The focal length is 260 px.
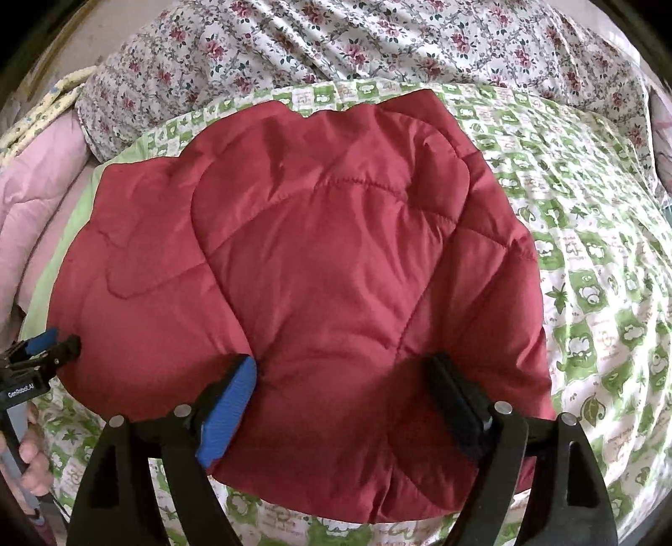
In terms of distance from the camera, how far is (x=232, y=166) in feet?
0.504

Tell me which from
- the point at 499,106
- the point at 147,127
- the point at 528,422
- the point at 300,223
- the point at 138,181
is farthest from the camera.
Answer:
the point at 147,127

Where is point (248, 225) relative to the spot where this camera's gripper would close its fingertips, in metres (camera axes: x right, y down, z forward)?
(-0.050, -0.070, 0.000)

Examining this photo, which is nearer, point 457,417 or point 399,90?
point 457,417

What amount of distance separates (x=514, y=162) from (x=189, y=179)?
354 millimetres

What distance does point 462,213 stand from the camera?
124 mm

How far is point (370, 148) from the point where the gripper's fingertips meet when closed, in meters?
0.125

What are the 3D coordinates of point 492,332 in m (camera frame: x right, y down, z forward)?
(0.064, 0.019, 0.094)

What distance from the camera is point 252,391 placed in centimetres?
9.6

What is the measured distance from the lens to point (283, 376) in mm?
100

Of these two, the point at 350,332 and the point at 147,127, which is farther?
the point at 147,127

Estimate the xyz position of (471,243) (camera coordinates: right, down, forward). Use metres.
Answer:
(0.063, -0.021, 0.113)

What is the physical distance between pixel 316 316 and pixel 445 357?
0.184ft

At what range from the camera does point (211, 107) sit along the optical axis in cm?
39.8

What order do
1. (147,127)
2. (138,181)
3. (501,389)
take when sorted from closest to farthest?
1. (501,389)
2. (138,181)
3. (147,127)

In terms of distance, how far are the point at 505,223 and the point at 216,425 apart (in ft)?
0.508

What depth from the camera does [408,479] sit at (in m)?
0.074

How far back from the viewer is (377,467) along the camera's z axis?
78mm

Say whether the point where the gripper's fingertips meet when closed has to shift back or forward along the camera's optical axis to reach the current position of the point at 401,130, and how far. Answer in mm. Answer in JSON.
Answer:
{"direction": "forward", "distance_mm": 24}

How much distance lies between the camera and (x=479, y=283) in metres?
0.105

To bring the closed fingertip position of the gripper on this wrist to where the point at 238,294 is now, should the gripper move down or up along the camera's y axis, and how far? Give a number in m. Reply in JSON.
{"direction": "up", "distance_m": 0.033}

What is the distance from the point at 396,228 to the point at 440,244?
0.93 inches

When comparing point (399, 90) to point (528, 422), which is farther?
point (399, 90)

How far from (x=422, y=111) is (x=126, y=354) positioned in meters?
0.266

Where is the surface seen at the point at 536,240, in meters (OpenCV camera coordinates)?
(0.177, -0.042, 0.182)

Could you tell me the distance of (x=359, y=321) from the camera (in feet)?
0.341

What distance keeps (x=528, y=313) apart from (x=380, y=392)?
7.2 centimetres
